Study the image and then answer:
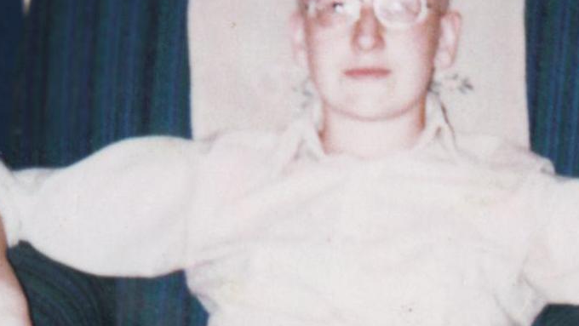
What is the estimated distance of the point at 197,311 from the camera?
1.69 metres

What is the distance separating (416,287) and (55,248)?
0.54m

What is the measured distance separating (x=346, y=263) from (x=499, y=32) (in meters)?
0.47

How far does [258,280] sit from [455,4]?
0.54 metres

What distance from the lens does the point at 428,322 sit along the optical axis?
1.36 metres

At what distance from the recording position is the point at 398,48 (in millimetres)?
1446

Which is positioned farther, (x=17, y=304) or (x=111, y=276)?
(x=111, y=276)

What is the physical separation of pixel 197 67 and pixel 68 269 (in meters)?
0.39

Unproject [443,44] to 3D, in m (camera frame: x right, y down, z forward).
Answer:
(0.23, -0.18, 1.54)

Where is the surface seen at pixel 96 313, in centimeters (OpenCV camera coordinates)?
(-30, 24, 158)

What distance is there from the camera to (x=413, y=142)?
1532 millimetres

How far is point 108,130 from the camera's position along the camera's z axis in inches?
67.5

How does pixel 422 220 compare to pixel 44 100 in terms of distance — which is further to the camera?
pixel 44 100

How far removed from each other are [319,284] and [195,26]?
1.73 feet

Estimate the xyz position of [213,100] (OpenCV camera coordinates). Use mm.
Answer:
(-126, -103, 1681)

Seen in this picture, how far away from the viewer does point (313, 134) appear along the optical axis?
155 centimetres

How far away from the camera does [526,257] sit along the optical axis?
1443mm

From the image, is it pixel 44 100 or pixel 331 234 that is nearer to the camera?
pixel 331 234

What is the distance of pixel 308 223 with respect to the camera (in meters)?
1.46

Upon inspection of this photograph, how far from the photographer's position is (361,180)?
1.46 metres

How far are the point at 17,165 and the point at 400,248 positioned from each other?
0.73m
